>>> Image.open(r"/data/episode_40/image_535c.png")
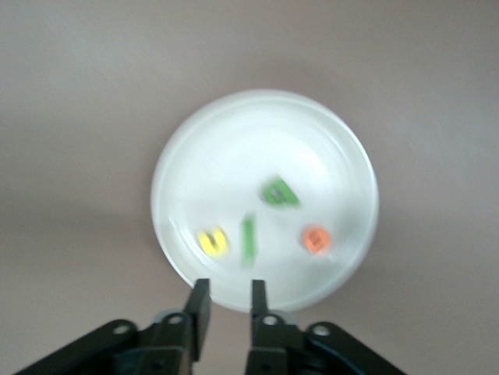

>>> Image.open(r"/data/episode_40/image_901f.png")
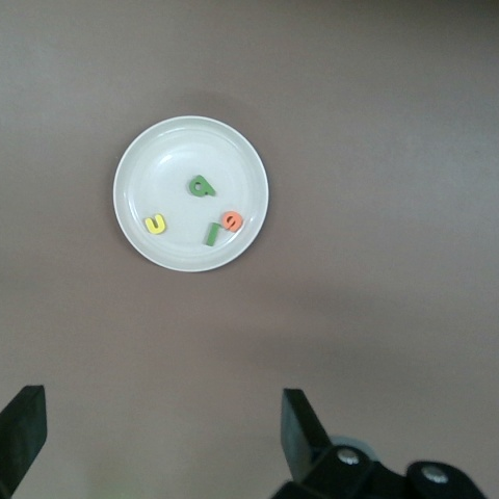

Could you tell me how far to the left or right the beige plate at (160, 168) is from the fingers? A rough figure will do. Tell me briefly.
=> Approximately 1 inch left.
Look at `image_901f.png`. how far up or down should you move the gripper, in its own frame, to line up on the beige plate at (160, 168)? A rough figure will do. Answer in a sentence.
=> Nudge it 5 inches up.
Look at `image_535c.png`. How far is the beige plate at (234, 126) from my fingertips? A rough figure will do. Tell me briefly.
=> My estimate: 6 inches.
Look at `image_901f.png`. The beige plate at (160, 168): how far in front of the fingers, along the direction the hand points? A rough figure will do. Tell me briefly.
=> Around 15 inches to go.
